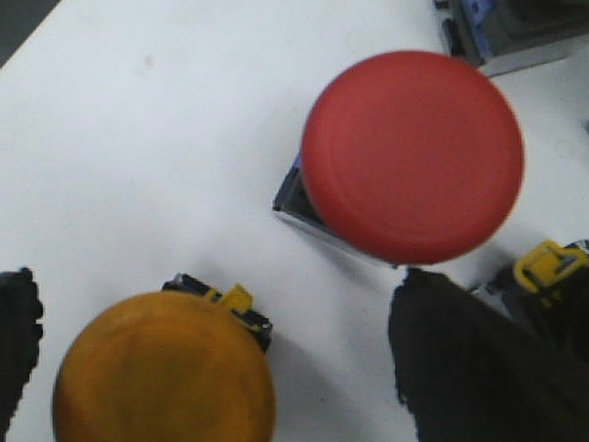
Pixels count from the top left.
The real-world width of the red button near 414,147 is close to 3.7 centimeters.
